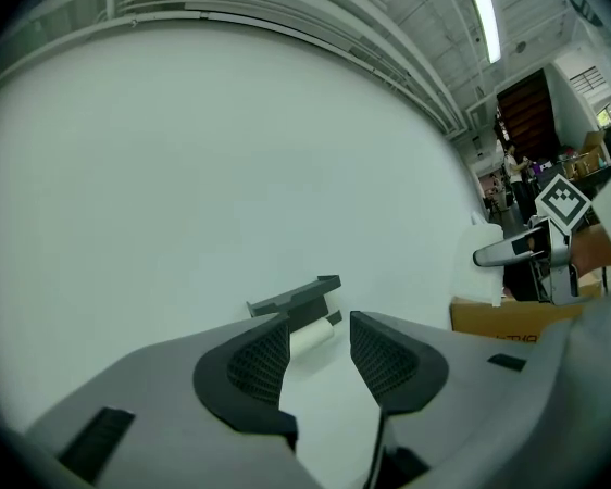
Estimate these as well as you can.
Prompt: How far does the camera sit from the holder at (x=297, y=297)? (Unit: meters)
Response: 0.279 m.

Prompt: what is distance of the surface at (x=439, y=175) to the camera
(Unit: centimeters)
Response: 112.0 cm.

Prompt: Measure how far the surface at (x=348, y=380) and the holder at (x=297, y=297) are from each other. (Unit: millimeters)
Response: 341 mm.

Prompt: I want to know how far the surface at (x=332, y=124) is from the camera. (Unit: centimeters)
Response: 57.8 cm.

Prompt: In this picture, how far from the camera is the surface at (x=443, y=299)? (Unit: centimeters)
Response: 69.3 cm.

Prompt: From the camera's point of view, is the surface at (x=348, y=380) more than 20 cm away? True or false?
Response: True.

